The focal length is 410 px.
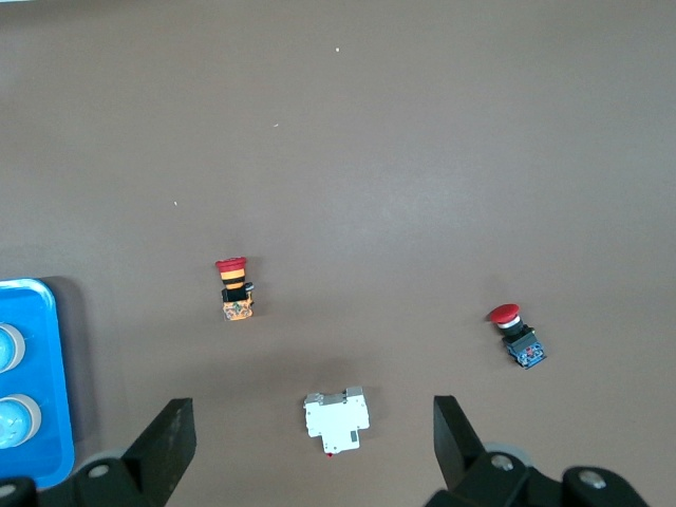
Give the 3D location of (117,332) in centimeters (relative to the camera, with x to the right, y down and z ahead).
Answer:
(-29.4, 10.2, 53.7)

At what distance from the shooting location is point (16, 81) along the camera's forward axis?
52.9 cm

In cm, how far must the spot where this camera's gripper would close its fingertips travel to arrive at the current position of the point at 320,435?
41.9

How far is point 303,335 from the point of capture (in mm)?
540

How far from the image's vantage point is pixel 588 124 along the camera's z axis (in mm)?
537

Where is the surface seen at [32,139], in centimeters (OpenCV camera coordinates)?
(-40.4, -15.1, 53.1)

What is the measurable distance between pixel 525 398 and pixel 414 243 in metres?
0.26

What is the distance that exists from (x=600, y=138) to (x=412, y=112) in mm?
253

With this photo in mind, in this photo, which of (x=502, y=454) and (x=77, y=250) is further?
(x=77, y=250)

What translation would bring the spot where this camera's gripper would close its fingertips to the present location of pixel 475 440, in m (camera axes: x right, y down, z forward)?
(0.050, -0.006, -0.047)

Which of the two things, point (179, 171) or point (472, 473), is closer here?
point (472, 473)

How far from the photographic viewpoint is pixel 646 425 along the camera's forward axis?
0.55 metres

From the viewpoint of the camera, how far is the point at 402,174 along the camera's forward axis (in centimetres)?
53.7

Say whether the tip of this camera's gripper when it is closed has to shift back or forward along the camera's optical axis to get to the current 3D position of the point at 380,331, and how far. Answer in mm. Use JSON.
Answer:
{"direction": "forward", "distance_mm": 377}

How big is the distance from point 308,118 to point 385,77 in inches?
4.47

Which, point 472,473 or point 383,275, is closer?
point 472,473

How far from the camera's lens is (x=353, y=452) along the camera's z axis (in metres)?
0.54

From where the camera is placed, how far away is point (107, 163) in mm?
533

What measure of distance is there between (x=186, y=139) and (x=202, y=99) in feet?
0.18

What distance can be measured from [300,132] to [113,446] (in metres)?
0.48

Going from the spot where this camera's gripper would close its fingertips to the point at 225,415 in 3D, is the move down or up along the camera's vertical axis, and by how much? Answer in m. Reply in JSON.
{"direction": "down", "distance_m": 0.154}

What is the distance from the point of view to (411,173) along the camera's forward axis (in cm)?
53.7

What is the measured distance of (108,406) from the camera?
539mm

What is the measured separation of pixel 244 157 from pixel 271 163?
3.7cm

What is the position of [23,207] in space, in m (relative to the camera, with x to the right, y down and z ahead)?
(-0.416, -0.063, 0.532)
